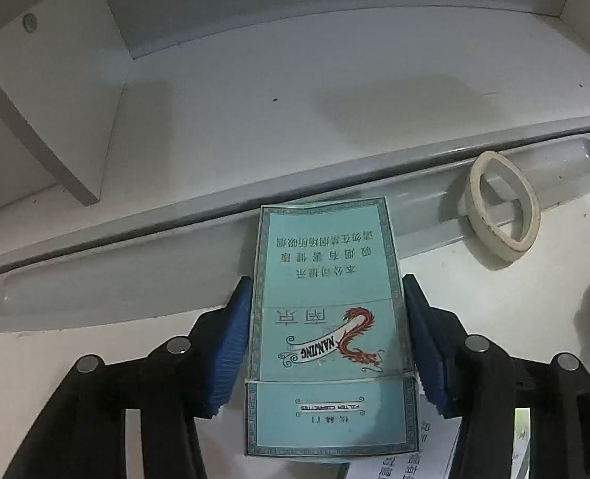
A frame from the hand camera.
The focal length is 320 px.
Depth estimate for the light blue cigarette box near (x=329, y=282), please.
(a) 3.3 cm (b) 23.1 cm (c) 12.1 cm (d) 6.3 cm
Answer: c
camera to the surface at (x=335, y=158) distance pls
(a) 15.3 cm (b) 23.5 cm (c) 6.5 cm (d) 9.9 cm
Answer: a
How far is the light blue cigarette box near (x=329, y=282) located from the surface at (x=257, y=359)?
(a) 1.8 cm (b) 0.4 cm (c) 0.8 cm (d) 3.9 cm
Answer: d
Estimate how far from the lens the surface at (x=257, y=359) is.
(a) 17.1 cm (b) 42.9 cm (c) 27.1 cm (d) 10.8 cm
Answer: d
